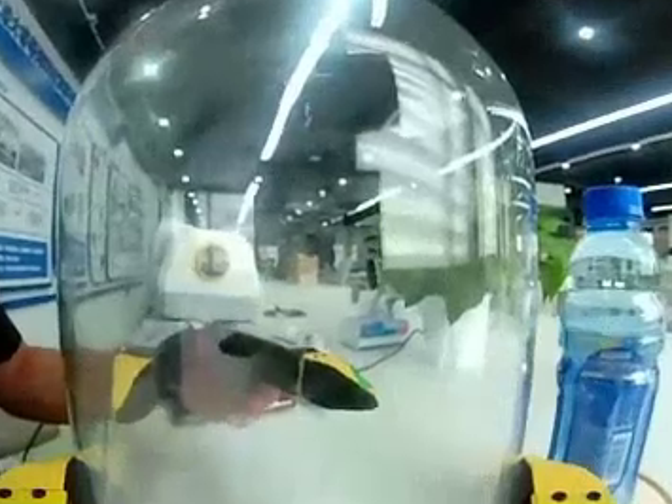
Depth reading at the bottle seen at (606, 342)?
About 18 cm
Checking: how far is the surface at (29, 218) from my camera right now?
About 204 cm
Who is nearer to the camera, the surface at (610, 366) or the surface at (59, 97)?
The surface at (610, 366)
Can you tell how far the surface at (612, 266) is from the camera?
About 18 cm
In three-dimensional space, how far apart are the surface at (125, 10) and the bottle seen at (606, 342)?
About 339 cm
